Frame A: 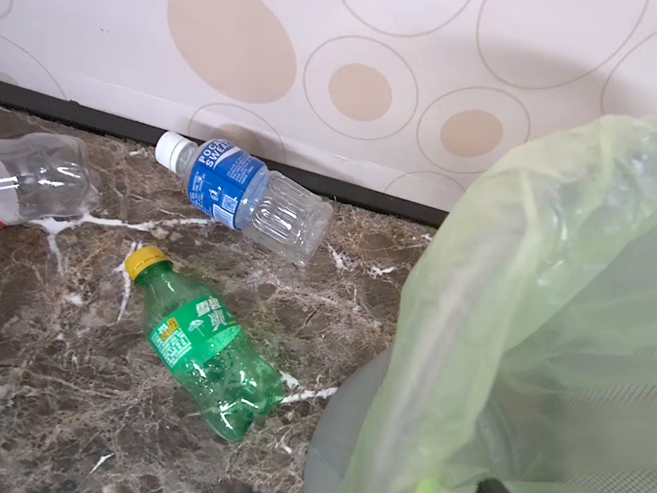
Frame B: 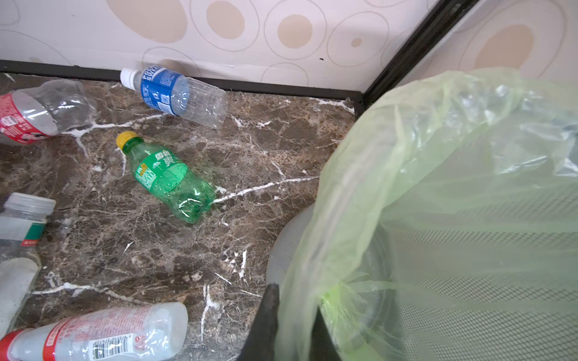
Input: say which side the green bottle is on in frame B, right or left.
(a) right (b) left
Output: b
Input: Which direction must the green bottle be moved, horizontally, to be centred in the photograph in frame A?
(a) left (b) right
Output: b
